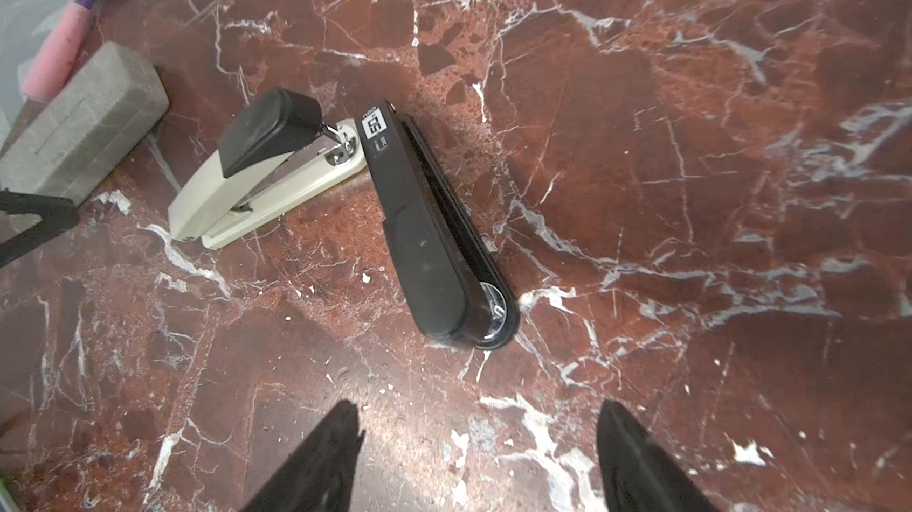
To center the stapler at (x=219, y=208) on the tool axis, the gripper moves 168 millimetres to the left and 22 millimetres down.
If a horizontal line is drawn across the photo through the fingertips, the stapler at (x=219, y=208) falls above it.
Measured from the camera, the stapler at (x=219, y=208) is 245 millimetres away.
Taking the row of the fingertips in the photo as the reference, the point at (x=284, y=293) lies above it.
